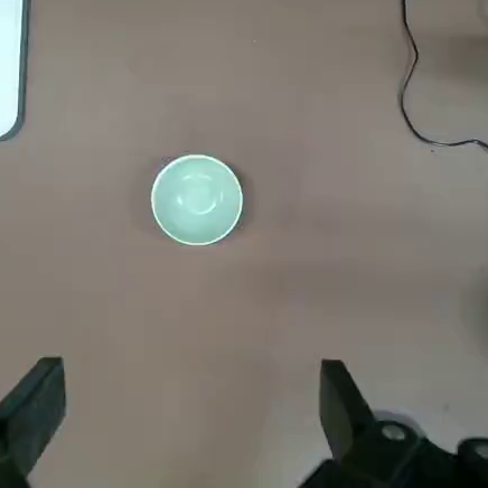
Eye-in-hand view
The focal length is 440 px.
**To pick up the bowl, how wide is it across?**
12.7 cm.

